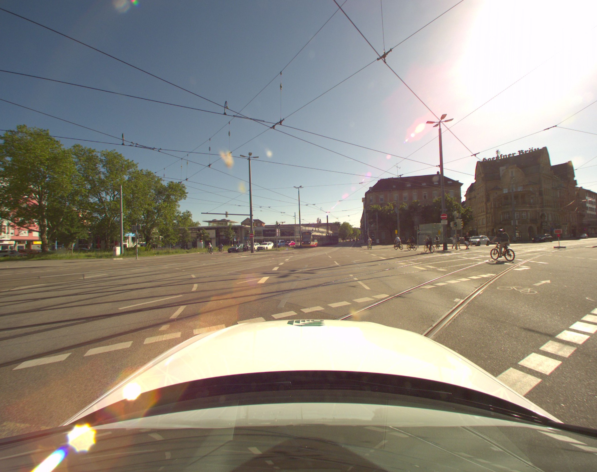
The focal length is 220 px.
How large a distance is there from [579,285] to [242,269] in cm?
1286

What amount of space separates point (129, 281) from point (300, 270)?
7391mm

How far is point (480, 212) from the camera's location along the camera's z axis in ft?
258

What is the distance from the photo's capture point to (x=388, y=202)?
5765 centimetres

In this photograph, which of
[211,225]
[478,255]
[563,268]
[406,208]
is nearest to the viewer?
[563,268]

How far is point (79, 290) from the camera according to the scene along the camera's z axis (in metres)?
7.63

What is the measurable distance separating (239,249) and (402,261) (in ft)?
91.5

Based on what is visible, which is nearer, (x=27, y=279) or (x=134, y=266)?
(x=27, y=279)

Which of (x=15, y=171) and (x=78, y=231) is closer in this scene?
(x=78, y=231)

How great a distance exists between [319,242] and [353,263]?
40.3 meters

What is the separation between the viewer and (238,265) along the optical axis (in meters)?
14.7

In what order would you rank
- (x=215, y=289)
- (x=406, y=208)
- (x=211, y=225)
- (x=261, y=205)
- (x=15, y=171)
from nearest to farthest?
(x=215, y=289), (x=261, y=205), (x=15, y=171), (x=406, y=208), (x=211, y=225)

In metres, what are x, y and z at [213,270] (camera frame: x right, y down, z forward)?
(-4.78, 1.91, 11.97)

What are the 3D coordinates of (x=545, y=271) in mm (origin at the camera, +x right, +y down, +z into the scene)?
(9566, 1425, 8790)

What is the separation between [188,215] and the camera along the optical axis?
54.8 m

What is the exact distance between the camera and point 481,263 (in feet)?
38.2

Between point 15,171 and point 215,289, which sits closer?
point 215,289

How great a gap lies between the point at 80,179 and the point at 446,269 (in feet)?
166

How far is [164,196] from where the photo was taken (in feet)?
170

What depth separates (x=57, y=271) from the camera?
1462 cm

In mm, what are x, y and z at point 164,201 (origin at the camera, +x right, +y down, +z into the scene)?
(-32485, -7656, 52575)

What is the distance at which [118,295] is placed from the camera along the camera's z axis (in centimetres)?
672

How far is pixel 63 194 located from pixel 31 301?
39846 millimetres
